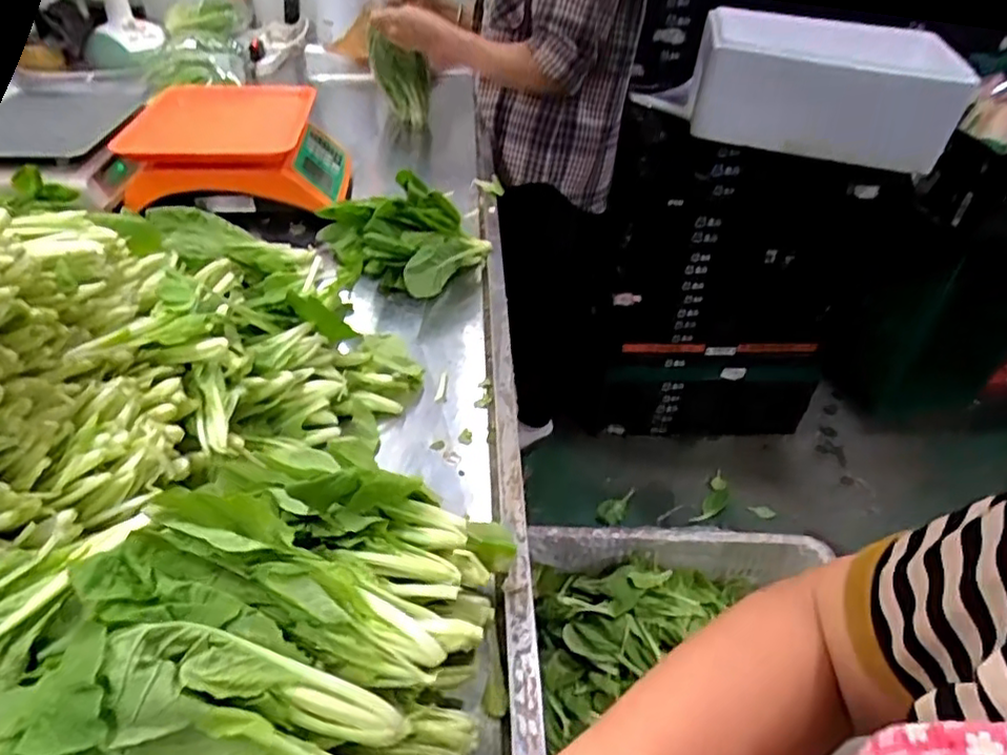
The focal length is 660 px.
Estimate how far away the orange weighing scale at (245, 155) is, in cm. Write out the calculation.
Edge pixels: (114, 155), (348, 155)
True size ≈ 33.7 cm
Size in the image = 348 - 114 = 234 px
Depth = focal length × true size / size in the image = 660 × 33.7 / 234 = 95.1 cm
